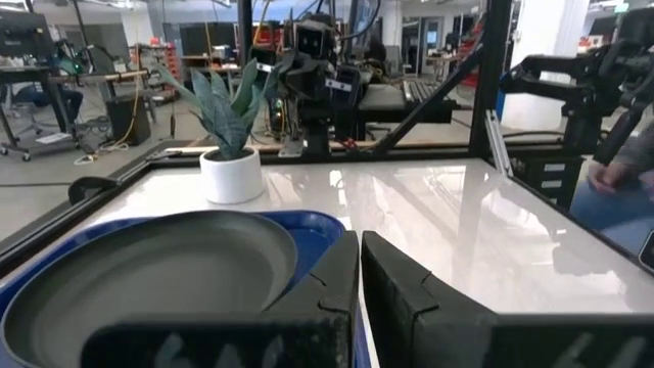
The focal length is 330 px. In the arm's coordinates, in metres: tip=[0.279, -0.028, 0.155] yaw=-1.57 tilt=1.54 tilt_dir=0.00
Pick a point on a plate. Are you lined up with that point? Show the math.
Plate: at (143, 271)
Spot straight below the gripper: below the image
Gap right in the image ≈ -0.228 m
Gap up in the image ≈ 0.219 m
Image right, in the arm's axes = (cos(yaw), sin(yaw)) = (cos(-1.57), sin(-1.57)) = (0.001, -1.000)
Image up, in the arm's axes = (-sin(yaw), cos(yaw)) = (1.000, 0.001)
Move = gap right × image right + gap up × image up = -0.228 × (0.001, -1.000) + 0.219 × (1.000, 0.001) = (0.219, 0.228) m
New position = tip + move = (0.279, -0.028) + (0.219, 0.228) = (0.498, 0.200) m
Distance to move = √(0.219² + 0.228²) = 0.316 m
Lined up (within 0.02 m)? 0.316 ≥ 0.02, so no
